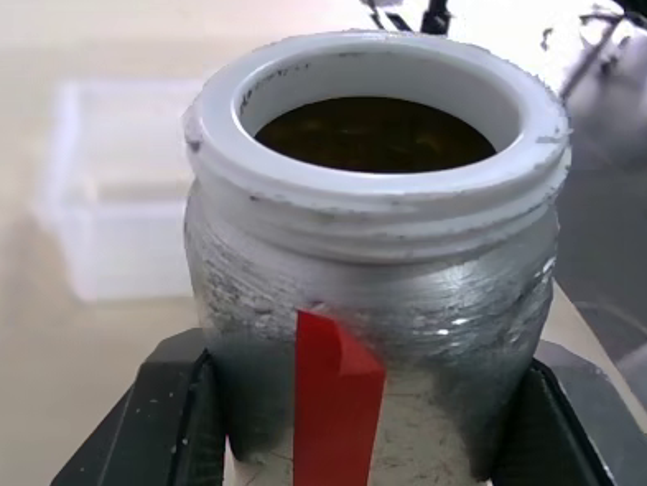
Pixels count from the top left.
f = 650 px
### the spot at x=323, y=295 further than 0.1 m from cam
Return a boolean.
false

### Tell me how far into the scene the spot at x=390, y=127 sits, measured from the camera. Use metres.
Its depth is about 0.087 m.

### How far does the spot at x=344, y=443 sit from the spot at x=443, y=66 (metres)?
Around 0.046 m.

### Work out how far the spot at x=410, y=378 is from the camera's viewpoint. Use metres.
0.066 m, roughly.

### depth of the spot at x=443, y=66
Use metres.
The camera is 0.081 m from the spot at x=443, y=66.

